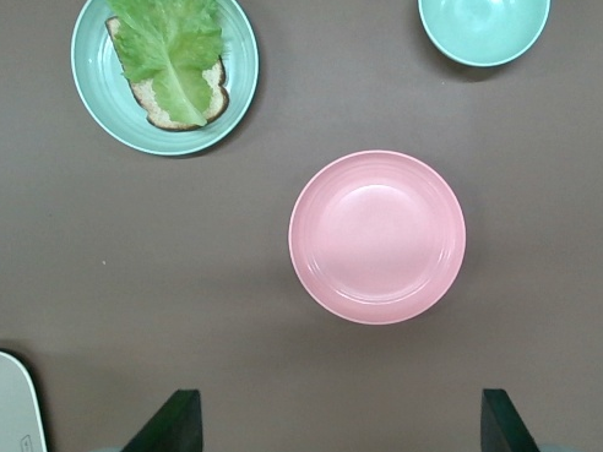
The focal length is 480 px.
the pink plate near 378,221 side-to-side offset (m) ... 0.016 to the right
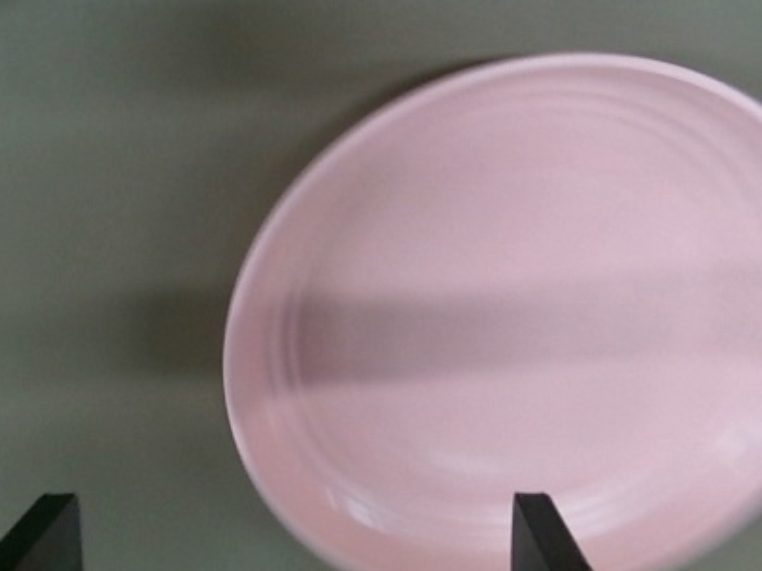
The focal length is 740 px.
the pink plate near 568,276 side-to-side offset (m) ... 0.083 to the right
